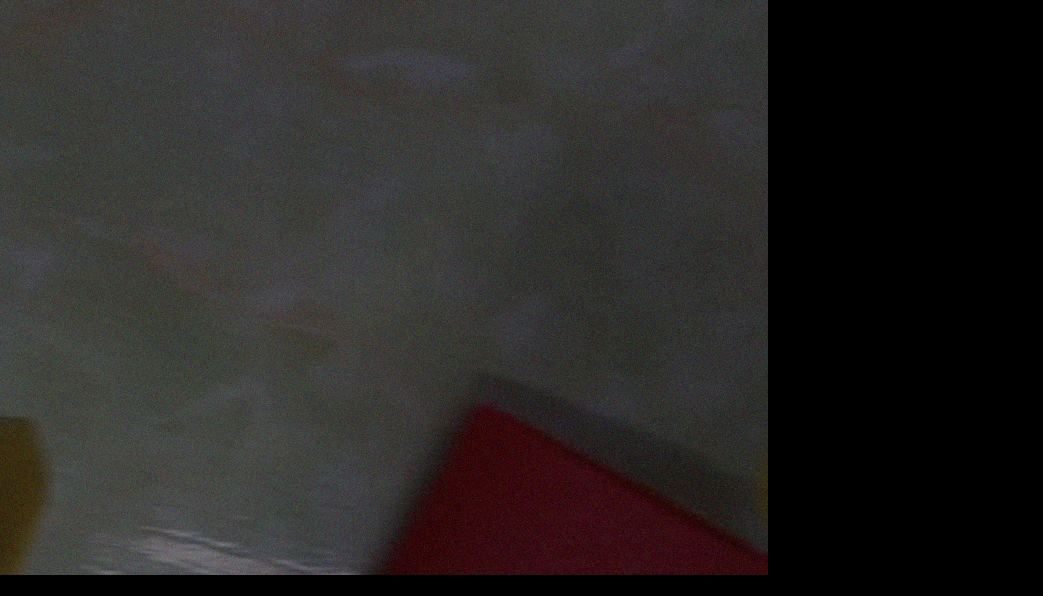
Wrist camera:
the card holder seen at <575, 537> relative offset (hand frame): 0.038 m right, 0.067 m down, 0.029 m forward
